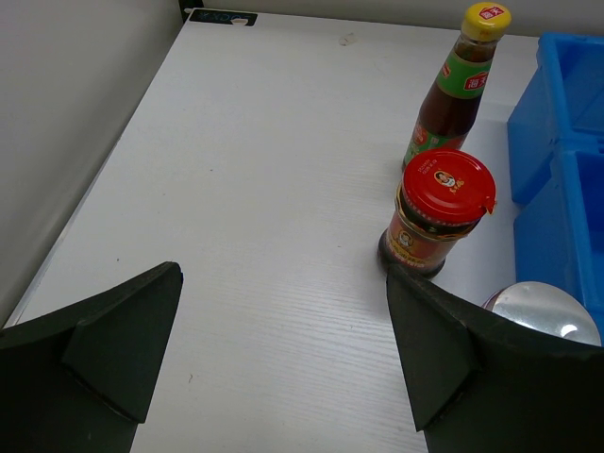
**Pixel [480, 121] closer than pixel [209, 271]? Reply YES or NO.**
NO

**Depth check: which is nearer the camera, the yellow-cap bottle at [458, 86] or pixel [197, 253]?**
the yellow-cap bottle at [458, 86]

**What is the Euclidean distance between the yellow-cap bottle at [458, 86] and pixel [425, 125] in centimetres?**
5.3 cm

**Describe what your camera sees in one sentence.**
Two dark gripper fingers reach over a white tabletop that holds a tall sauce bottle, a red-lidded jar, a shiny round-topped item and blue plastic bins along the right side.

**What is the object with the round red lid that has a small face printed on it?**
It is a jar of what looks like sauce or condiment.

**quick q: pixel [425, 125] farther from cam than pixel [503, 327]? Reply YES or NO.**
YES

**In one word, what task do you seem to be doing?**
Grasping

